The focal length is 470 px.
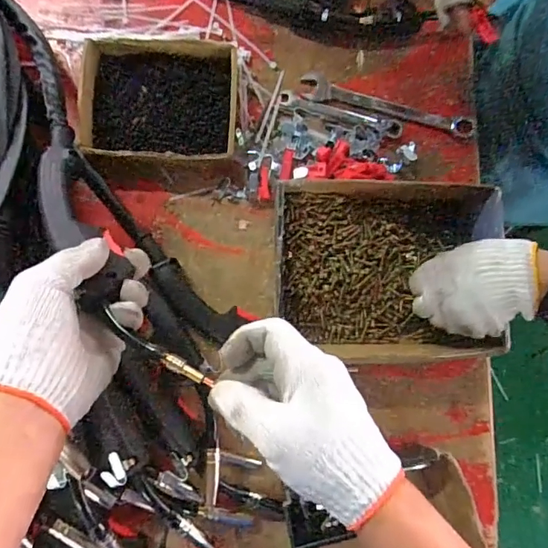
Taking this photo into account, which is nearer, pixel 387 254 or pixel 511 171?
pixel 387 254

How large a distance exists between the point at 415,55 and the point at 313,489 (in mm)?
551

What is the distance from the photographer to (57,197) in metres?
0.399

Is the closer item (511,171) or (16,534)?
(16,534)

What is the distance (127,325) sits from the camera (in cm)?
35.3

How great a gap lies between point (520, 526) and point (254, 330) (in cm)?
173.2

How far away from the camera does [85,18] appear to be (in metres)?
0.577

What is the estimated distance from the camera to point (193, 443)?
483 mm

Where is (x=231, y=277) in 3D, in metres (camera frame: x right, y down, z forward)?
(-0.050, 0.004, 0.549)

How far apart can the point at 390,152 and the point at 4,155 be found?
422mm

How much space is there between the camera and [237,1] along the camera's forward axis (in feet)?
1.945

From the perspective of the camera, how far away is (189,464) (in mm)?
474

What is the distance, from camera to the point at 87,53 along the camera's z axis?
53.3 cm

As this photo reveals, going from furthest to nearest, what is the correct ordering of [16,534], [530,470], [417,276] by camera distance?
[530,470] > [417,276] > [16,534]

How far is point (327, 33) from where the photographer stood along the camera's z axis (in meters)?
0.600

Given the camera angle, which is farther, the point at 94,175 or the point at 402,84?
the point at 402,84

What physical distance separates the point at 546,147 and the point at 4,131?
25.63 inches

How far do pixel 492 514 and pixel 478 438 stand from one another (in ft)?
0.287

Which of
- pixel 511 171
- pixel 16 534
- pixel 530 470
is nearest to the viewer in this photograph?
pixel 16 534

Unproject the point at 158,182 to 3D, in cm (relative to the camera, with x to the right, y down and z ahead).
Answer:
(-13.6, -10.7, 55.4)

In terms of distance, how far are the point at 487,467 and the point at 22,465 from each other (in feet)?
1.633

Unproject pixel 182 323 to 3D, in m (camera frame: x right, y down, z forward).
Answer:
(-0.100, 0.054, 0.515)

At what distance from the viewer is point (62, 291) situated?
0.325m
